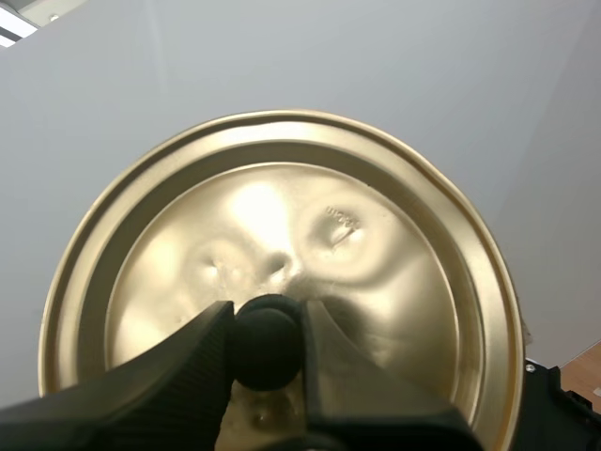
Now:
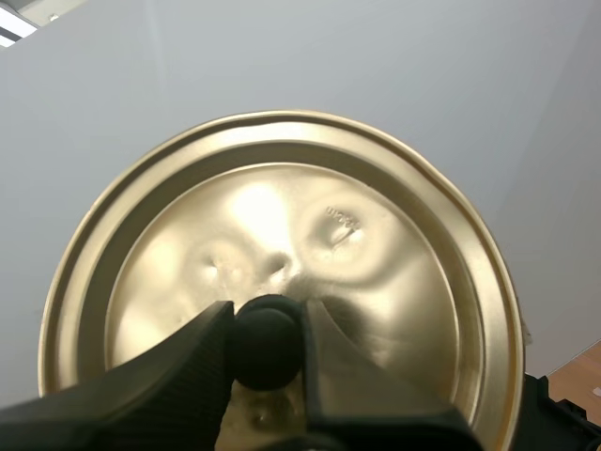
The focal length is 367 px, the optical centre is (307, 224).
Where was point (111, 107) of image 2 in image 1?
[110, 108]
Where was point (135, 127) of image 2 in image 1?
[135, 127]
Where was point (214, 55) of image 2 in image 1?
[214, 56]
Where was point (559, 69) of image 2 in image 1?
[559, 70]
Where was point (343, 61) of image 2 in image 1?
[342, 61]
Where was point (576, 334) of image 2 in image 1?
[576, 335]
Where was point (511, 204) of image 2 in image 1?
[511, 204]
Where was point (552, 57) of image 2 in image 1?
[553, 58]
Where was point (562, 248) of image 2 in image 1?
[563, 249]
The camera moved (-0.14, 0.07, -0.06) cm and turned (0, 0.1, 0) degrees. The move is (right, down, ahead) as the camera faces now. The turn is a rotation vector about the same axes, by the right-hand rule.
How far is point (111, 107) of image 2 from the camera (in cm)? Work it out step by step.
Match in image 1: (110, 108)
Lens distortion: small
With the camera's turn undone = (110, 108) rotated by (0, -0.1, 0) degrees = (109, 108)
Disparity in x = 109 - 111 = -2 px, too small to triangulate
Depth by eye ≈ 38.9 cm
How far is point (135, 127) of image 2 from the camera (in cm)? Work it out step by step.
Match in image 1: (135, 127)
Lens distortion: small
With the camera's turn undone = (135, 127) rotated by (0, -0.1, 0) degrees = (134, 127)
Disparity in x = 134 - 135 = -1 px, too small to triangulate
Depth by eye ≈ 39.8 cm
